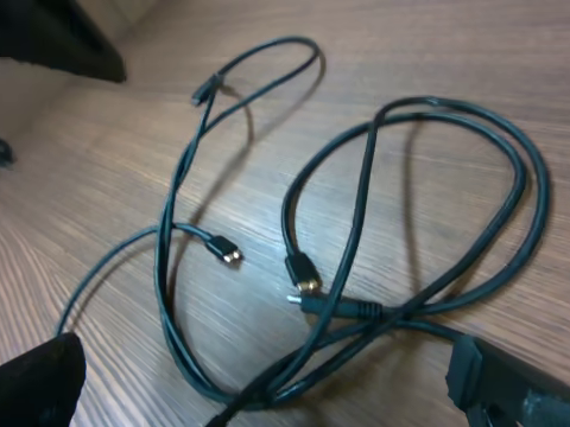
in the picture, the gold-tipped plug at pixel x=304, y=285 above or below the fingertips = above
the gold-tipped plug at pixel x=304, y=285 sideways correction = 0.7 inches to the right
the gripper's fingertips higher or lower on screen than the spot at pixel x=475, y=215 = lower
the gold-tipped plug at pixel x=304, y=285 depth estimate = 9.3 inches
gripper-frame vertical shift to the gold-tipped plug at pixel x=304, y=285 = 2.6 inches down
